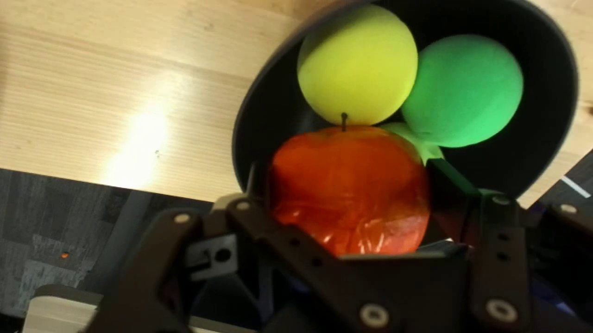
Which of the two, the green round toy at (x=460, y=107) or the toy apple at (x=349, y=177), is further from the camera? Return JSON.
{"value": "green round toy"}
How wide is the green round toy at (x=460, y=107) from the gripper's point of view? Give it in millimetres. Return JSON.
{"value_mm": 51}
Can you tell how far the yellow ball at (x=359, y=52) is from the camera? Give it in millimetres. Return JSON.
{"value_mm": 153}
